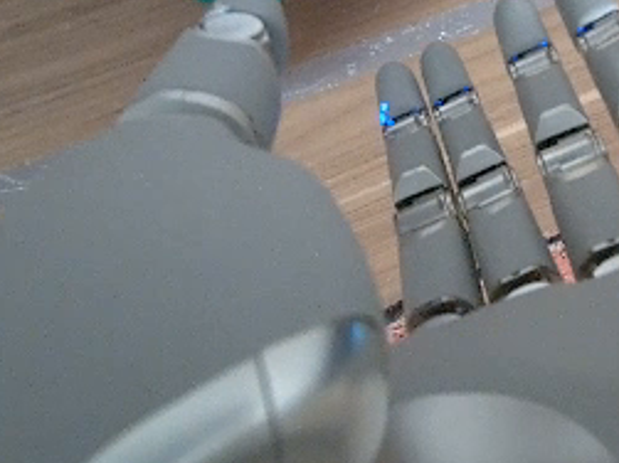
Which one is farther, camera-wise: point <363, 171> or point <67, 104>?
point <363, 171>
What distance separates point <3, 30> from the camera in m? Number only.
0.196
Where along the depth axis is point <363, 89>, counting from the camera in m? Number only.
0.253
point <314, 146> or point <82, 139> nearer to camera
point <82, 139>
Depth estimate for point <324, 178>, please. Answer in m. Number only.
0.299
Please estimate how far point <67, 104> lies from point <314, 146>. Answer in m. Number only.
0.100
